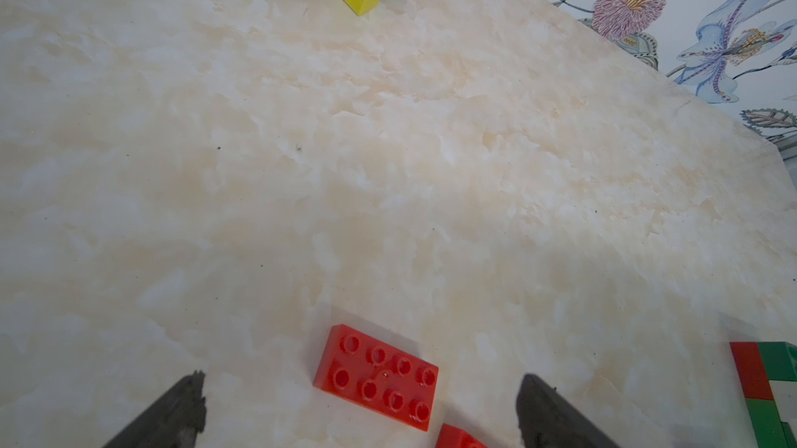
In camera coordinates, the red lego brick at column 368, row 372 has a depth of 17.4 cm.
